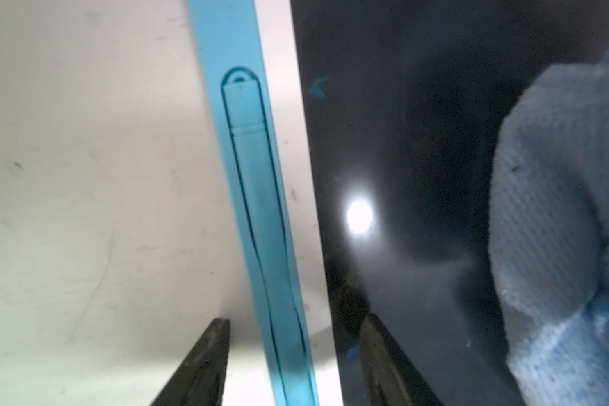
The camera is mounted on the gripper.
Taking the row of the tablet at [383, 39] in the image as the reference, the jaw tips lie below it.
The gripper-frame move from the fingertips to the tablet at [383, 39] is 22mm right, 85mm up and 12mm forward.
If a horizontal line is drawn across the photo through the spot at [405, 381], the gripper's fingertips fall above it.
